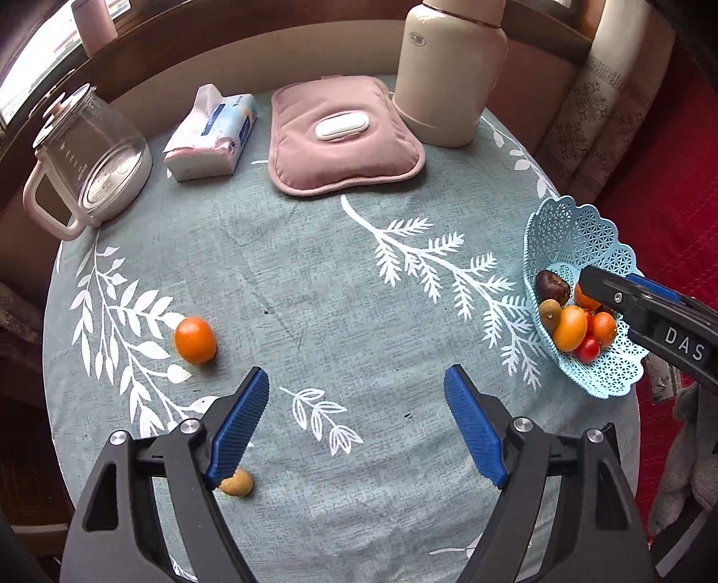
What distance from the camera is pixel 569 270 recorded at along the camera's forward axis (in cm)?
25.2

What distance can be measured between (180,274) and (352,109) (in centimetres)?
26.5

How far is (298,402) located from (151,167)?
400mm

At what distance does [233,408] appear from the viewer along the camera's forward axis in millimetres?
83

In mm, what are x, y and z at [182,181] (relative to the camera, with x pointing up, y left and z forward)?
(150, 225, 284)

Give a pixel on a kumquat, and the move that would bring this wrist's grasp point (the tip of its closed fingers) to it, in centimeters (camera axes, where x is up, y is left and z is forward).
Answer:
(194,339), offset (0.0, 13.1, 6.6)

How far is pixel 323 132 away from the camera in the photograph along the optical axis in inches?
10.49

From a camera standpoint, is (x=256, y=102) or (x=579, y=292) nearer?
(x=579, y=292)

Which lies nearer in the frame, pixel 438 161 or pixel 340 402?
pixel 340 402

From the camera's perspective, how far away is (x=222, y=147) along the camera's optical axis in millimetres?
251

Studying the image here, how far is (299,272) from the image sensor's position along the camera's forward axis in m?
0.245

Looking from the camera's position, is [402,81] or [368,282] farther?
[402,81]

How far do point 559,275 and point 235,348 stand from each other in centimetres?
34.3

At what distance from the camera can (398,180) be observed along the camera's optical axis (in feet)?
0.870

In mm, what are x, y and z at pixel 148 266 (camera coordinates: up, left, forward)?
(33, 230, 241)

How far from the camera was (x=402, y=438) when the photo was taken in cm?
19.9

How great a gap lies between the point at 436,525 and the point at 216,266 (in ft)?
1.027

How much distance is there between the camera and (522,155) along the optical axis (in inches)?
12.15

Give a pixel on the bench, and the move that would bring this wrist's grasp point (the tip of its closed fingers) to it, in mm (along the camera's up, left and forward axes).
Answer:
(313, 278), offset (51, 37, 113)
